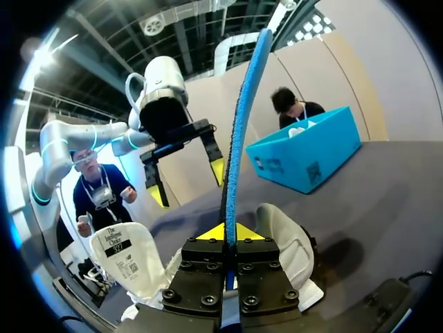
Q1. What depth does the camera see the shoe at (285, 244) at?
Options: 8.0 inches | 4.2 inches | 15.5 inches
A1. 4.2 inches

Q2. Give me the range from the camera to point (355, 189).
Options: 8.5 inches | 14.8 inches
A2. 8.5 inches

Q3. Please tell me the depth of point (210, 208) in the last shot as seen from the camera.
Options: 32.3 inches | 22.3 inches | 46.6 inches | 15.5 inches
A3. 22.3 inches

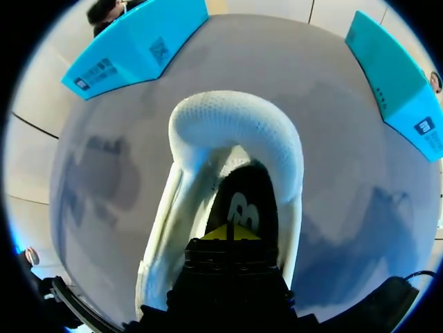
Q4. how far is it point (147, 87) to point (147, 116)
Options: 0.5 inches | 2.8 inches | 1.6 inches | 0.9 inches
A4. 2.8 inches

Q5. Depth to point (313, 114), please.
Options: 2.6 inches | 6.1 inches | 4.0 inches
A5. 6.1 inches

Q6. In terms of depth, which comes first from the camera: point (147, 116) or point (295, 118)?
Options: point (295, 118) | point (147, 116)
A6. point (295, 118)

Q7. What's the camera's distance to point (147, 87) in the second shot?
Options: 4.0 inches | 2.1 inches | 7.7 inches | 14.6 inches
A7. 7.7 inches

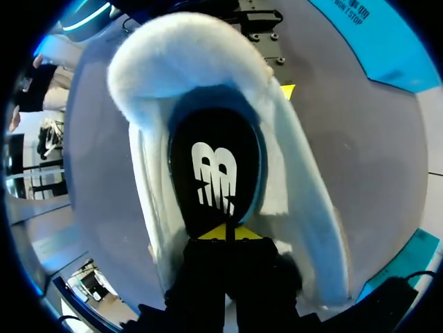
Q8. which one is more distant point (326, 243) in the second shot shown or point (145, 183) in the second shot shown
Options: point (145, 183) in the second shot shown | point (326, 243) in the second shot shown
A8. point (145, 183) in the second shot shown

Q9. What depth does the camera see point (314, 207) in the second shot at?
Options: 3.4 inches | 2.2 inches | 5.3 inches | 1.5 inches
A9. 5.3 inches

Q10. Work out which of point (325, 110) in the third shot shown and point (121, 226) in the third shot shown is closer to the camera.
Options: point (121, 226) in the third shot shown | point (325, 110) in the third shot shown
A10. point (325, 110) in the third shot shown

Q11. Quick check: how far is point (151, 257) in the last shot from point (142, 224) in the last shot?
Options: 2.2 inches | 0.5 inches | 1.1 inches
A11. 2.2 inches

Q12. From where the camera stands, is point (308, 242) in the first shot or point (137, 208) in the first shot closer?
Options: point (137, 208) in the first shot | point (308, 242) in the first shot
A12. point (308, 242) in the first shot

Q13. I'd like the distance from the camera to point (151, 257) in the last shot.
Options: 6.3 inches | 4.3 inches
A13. 6.3 inches

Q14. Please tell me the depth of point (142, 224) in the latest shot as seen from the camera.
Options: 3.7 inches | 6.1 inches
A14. 6.1 inches

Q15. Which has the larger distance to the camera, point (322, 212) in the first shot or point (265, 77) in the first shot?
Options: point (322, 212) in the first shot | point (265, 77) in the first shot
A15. point (265, 77) in the first shot

